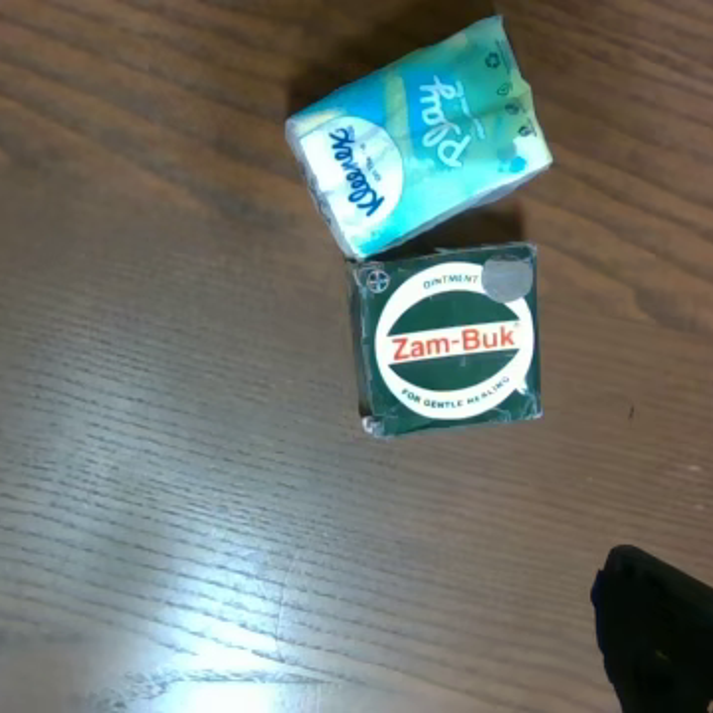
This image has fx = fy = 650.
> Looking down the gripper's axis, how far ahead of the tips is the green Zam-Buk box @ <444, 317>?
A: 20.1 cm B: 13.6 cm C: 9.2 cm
B
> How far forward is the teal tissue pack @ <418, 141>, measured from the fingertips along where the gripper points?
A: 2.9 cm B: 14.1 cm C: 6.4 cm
B
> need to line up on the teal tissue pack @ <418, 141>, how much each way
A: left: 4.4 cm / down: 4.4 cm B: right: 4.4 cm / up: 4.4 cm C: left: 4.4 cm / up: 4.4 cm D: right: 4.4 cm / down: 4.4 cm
B
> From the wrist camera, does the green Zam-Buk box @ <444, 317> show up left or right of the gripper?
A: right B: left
A
